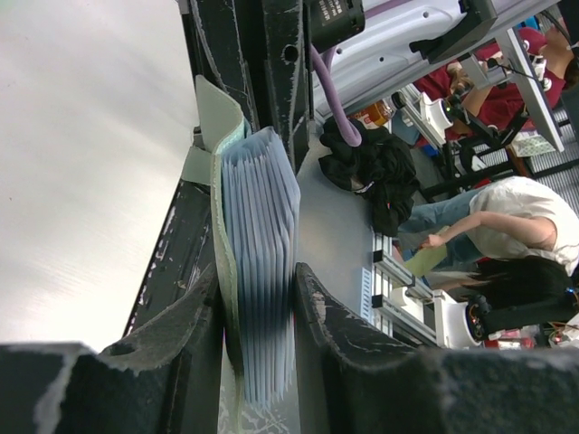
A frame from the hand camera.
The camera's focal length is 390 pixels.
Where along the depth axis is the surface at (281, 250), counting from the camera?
Looks like 12.2 centimeters.
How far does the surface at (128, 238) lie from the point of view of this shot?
Depth: 48.6 centimeters.
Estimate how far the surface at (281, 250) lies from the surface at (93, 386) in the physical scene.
approx 8.8 centimeters
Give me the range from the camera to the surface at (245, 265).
Somewhere near 11.9 centimeters.
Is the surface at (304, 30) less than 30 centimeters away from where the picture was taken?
yes
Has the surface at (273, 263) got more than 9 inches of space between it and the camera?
no
